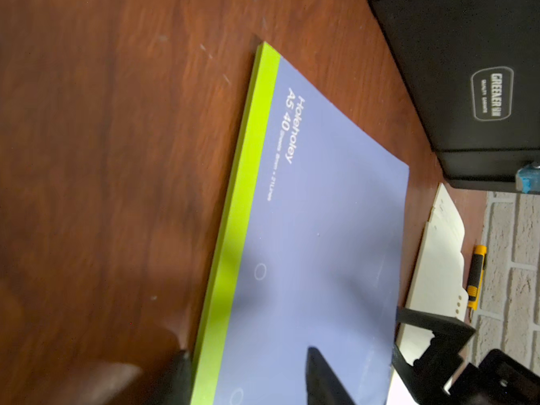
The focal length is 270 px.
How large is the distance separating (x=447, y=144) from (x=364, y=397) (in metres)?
0.231

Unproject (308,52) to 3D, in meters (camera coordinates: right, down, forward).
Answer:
(0.018, -0.069, 0.135)

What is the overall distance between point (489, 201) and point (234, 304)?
87.2cm

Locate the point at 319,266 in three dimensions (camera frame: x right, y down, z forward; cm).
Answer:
(2.6, 3.2, 14.7)

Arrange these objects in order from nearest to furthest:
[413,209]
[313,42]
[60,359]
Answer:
[60,359] < [313,42] < [413,209]

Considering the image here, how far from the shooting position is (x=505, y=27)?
158 millimetres

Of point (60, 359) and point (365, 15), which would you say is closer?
point (60, 359)

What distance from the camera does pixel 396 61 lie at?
217 mm

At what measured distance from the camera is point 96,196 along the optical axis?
71 millimetres

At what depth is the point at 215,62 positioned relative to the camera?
97 mm

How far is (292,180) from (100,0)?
0.295 ft

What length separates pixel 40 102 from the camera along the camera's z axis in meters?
0.061

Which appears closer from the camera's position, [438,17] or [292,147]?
[292,147]

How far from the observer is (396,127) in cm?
23.0

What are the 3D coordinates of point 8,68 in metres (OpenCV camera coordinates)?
(-0.059, -0.028, 0.057)

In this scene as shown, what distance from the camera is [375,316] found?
211mm

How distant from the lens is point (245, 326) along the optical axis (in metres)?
0.107

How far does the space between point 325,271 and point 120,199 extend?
113 mm

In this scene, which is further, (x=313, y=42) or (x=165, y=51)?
(x=313, y=42)

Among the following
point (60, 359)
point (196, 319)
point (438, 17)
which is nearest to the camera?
point (60, 359)

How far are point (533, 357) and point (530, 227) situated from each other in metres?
0.268

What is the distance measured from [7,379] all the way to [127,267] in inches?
1.34

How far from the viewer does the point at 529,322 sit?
25.06 inches
